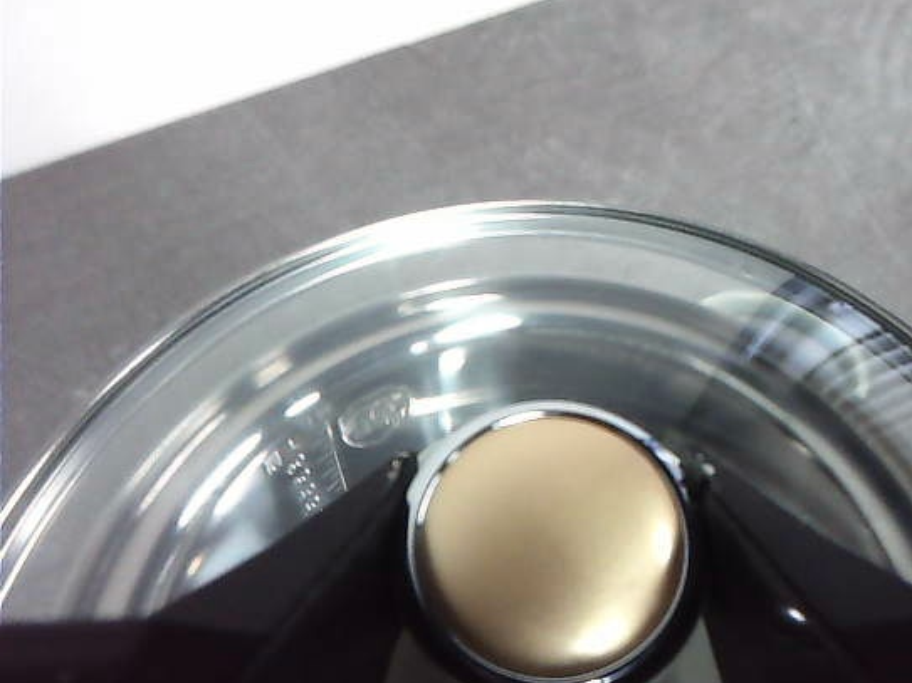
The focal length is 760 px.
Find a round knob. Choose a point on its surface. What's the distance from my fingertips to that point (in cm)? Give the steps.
Where the fingertips would meet: pixel (549, 472), depth ≈ 13.3 cm
Round knob: pixel (550, 539), depth ≈ 10.5 cm
Ahead = object depth - fingertip depth = 10.5 - 13.3 = -2.8 cm
Right of the fingertips ≈ 0.0 cm
Down from the fingertips ≈ 0.4 cm
Straight-line distance = sqrt(ahead^2 + right^2 + down^2) = sqrt((-2.8)^2 + 0.0^2 + 0.4^2) = 2.8 cm
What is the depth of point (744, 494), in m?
0.110
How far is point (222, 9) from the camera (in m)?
0.561
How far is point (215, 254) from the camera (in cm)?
48.3
